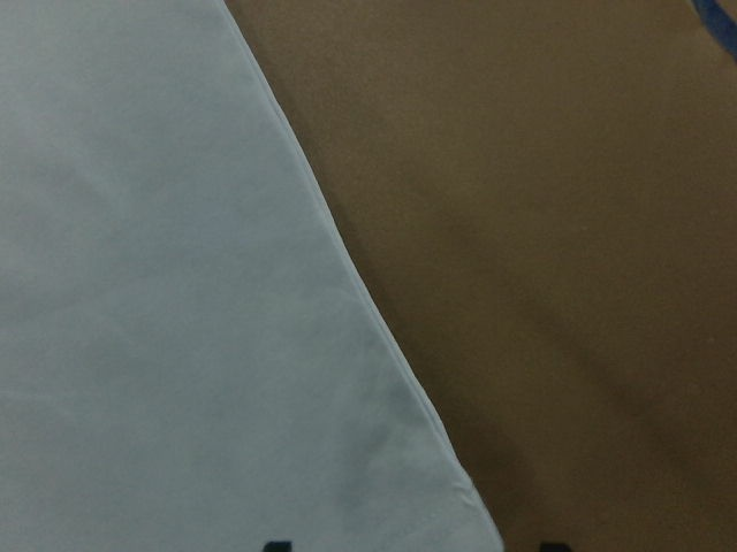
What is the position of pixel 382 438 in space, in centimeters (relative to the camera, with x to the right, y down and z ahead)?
(0.4, 5.4, 17.5)

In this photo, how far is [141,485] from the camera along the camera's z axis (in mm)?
177

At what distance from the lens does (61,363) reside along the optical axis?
0.189 metres

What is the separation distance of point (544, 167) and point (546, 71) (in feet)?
0.129

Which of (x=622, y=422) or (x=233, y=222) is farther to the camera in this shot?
(x=233, y=222)

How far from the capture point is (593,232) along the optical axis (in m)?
0.186

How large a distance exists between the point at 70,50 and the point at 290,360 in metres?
0.161

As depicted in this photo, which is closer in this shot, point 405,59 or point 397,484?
point 397,484

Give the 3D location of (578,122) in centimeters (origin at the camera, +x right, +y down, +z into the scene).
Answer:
(7.7, -5.6, 19.6)

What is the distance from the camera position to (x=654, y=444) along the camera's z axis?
16.9cm

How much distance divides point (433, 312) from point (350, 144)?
71 mm

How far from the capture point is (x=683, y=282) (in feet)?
0.591

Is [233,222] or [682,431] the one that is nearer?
[682,431]

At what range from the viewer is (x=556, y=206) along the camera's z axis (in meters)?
0.190

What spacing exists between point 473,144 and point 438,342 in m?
0.075

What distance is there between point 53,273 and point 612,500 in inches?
8.19

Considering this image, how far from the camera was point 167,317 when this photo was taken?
0.190 m

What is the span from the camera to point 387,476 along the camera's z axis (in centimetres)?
17.2

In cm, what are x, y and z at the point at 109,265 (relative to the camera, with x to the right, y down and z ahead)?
(-9.6, -0.3, 19.6)

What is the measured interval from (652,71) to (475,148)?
73mm

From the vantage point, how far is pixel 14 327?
19.3 centimetres
